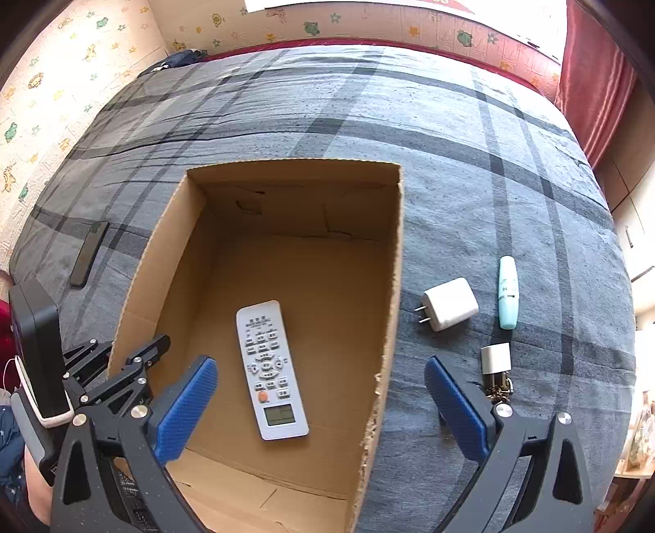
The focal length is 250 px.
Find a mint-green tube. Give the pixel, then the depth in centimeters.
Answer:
(507,292), 22.7 centimeters

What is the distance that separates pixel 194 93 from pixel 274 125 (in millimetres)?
468

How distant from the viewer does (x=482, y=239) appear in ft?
0.902

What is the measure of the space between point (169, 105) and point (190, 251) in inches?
29.05

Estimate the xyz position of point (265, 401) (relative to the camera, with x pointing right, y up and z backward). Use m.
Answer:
(-0.055, -0.110, -0.215)

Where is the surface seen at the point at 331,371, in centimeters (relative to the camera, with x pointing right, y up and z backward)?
(0.8, -8.5, -23.7)

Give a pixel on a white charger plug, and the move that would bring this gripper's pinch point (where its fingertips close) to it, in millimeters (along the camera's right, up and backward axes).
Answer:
[448,304], offset (123, 17, -100)

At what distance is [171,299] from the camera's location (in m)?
0.222

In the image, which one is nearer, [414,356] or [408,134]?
[414,356]

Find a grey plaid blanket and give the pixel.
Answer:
[450,144]

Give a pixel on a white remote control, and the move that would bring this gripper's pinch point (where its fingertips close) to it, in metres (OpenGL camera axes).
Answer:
[270,369], offset (-0.050, -0.043, -0.095)

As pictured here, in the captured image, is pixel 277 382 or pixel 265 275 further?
pixel 265 275

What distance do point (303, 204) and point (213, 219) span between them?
4.58 inches

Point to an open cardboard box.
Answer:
[390,286]

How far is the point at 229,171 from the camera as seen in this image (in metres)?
0.216

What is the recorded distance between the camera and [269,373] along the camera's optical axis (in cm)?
22.1

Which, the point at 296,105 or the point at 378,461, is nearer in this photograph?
the point at 378,461

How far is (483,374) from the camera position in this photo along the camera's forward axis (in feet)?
0.708

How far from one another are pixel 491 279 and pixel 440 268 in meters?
0.069

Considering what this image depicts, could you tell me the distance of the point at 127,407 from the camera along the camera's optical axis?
0.116 m

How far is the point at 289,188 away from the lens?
229 millimetres

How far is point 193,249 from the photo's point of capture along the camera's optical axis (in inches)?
9.70
